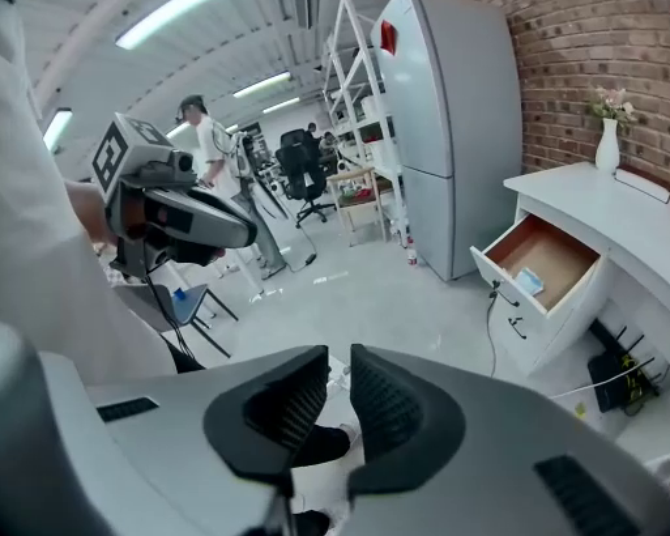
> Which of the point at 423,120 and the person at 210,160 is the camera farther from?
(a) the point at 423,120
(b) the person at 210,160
b
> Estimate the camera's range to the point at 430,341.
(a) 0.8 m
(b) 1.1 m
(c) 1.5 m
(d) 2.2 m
b
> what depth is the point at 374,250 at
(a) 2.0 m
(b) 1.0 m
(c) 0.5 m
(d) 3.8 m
a
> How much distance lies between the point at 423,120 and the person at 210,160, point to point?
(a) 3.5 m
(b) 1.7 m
b
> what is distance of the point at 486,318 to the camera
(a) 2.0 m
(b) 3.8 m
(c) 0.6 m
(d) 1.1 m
d
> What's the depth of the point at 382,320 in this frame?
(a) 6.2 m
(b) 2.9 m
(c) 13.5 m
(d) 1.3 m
d
